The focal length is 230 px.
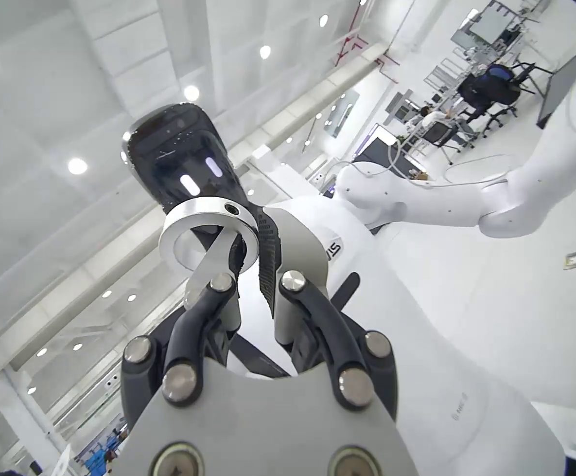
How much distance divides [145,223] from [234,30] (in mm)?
3879

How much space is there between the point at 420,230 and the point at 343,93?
16.163ft

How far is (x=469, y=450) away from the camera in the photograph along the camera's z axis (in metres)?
0.31

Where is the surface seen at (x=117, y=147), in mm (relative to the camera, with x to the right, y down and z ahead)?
(-2801, -1456, 3432)

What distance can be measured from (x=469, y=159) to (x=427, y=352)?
182.47 inches

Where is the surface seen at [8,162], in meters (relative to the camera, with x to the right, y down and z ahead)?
(-3.552, -0.950, 2.427)

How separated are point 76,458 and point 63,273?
4.04 m

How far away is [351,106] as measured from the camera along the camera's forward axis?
671.4 cm

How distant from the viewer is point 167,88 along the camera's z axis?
11.235 ft

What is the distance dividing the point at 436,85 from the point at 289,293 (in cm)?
709.4

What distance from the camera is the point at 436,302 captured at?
1.96 m

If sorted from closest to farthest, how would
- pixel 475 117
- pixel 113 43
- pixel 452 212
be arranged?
pixel 452 212 → pixel 113 43 → pixel 475 117

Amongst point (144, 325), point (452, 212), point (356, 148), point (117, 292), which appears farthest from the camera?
point (356, 148)

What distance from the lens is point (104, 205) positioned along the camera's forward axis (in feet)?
12.76

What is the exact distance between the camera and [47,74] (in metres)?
2.21

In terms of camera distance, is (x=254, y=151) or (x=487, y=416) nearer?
(x=487, y=416)

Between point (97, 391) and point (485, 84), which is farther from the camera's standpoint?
point (97, 391)

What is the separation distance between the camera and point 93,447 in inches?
176.30

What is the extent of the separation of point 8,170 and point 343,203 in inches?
168.84

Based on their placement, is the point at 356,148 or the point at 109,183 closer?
the point at 109,183

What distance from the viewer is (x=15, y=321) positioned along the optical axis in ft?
12.15

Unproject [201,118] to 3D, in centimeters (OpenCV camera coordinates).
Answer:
(-14.6, -19.7, 36.0)

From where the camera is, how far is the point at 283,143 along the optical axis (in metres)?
6.41
